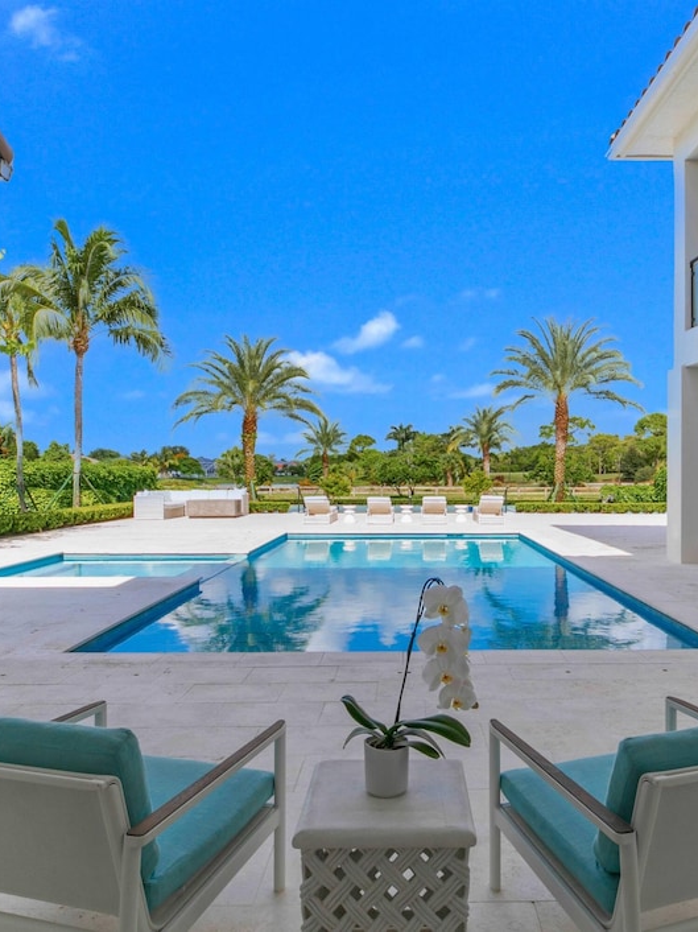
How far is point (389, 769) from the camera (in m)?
2.131
